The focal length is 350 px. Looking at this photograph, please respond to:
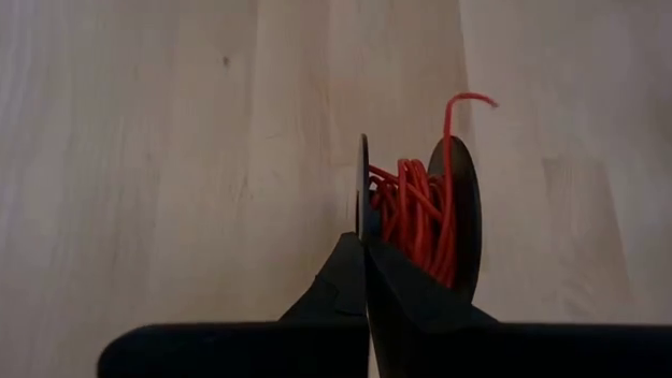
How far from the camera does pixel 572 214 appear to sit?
208 millimetres

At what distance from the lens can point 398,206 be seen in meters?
0.12

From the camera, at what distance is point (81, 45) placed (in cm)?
19.0

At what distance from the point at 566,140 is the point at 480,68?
0.07m

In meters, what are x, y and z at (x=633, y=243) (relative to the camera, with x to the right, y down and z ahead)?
(0.182, 0.033, 0.209)

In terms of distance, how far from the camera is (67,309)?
0.16 meters

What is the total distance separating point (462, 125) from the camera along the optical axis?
0.21 metres

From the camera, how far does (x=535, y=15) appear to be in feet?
0.79

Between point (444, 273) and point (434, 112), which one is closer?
point (444, 273)

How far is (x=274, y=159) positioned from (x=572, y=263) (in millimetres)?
182

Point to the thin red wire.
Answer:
(413,211)

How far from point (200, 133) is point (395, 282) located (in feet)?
0.49

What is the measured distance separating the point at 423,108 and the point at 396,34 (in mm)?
53

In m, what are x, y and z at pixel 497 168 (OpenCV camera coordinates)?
(0.097, -0.013, 0.208)

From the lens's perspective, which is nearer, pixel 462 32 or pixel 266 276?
pixel 266 276

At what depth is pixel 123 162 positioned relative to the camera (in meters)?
0.18

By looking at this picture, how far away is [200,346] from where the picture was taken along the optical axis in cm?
3.5

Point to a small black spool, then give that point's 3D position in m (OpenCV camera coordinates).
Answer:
(461, 215), at (0.042, 0.009, 0.117)

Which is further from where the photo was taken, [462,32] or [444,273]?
[462,32]
